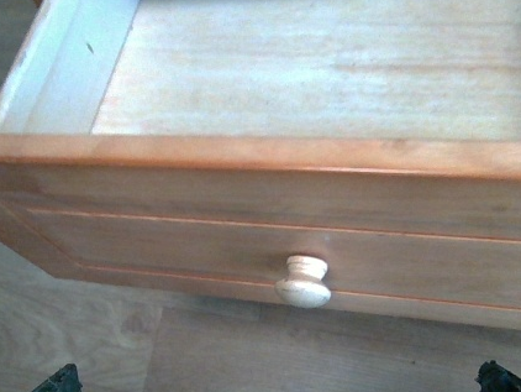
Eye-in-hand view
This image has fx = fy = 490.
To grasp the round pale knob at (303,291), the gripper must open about 1.9 cm.
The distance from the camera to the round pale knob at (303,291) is 21.2 cm.
